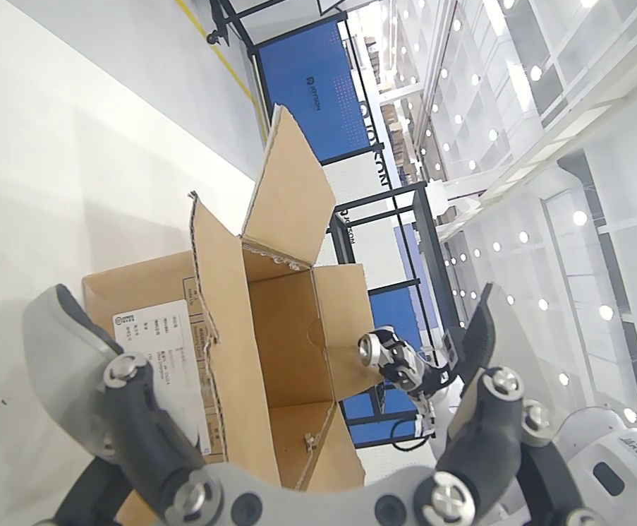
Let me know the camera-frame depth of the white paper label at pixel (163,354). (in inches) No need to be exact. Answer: 10 in
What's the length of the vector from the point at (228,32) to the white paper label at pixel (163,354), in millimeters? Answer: 3695 mm
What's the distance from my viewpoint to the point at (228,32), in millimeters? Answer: 3129 mm
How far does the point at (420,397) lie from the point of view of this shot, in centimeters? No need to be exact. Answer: 56 cm
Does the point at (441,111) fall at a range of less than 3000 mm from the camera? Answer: No
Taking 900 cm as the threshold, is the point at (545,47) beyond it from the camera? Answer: No
